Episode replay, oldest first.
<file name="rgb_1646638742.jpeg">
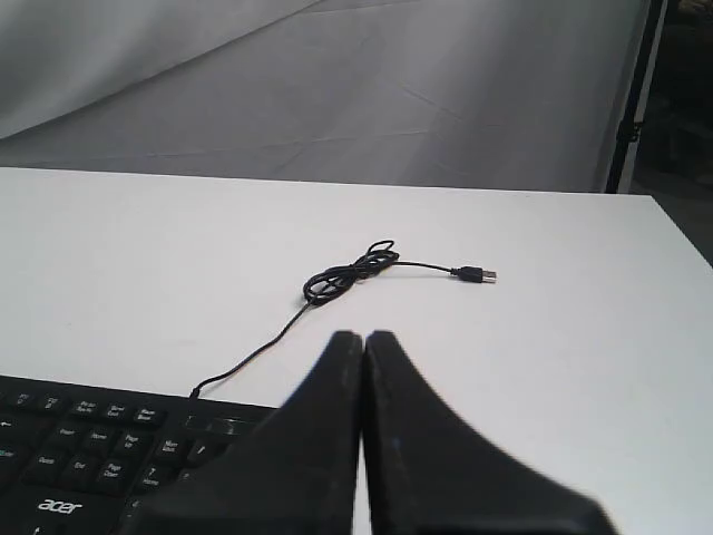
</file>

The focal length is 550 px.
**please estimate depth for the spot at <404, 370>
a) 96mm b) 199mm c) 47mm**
a

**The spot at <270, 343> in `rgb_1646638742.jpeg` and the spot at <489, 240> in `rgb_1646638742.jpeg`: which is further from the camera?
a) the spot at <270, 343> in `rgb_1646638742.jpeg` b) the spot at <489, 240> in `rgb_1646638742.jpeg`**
b

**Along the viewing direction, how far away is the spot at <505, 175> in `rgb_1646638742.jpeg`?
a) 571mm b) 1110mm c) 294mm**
b

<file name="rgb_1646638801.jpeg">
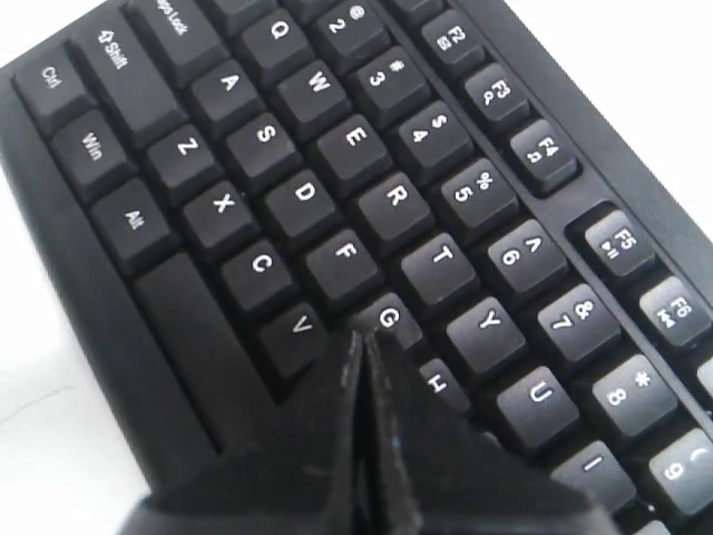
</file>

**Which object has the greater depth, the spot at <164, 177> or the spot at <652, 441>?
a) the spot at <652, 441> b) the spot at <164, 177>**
b

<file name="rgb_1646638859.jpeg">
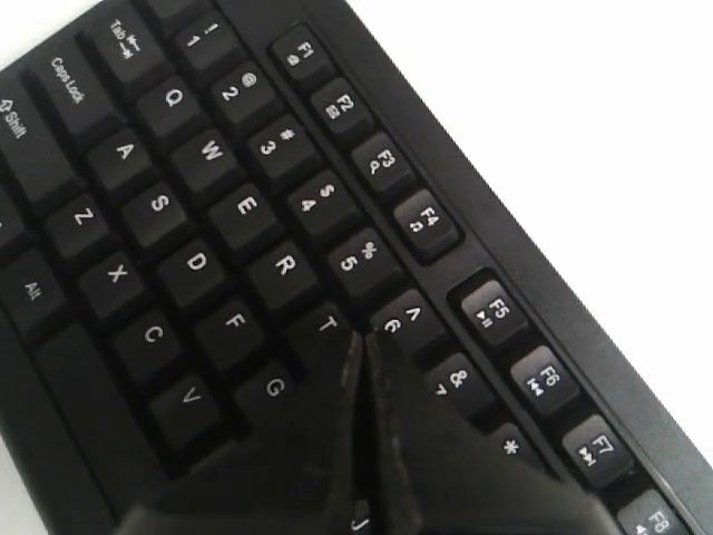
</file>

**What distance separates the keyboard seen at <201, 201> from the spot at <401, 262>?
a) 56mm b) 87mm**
a

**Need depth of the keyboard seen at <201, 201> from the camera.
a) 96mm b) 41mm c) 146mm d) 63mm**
c

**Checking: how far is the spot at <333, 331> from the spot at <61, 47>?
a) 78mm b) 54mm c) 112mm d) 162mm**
c

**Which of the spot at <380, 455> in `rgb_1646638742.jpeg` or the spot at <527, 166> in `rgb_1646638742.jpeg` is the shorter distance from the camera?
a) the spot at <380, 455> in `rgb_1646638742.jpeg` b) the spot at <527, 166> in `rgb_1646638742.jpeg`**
a

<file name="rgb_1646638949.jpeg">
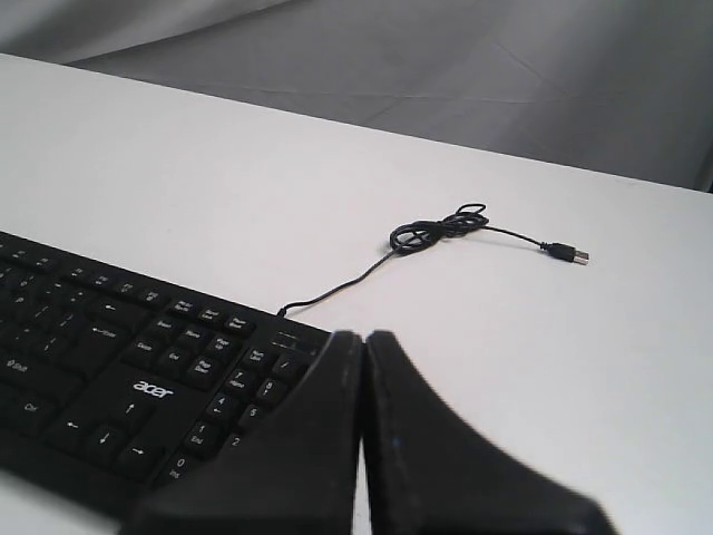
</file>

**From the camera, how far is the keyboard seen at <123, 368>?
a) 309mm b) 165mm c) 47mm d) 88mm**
a

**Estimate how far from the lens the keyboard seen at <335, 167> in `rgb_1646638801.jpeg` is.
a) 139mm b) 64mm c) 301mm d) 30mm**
a

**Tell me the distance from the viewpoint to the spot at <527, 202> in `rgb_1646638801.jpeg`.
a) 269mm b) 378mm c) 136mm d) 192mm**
c

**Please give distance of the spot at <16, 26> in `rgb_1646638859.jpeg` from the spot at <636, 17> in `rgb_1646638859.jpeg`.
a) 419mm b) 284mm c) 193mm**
c

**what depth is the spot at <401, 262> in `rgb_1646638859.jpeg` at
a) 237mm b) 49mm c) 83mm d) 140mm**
d

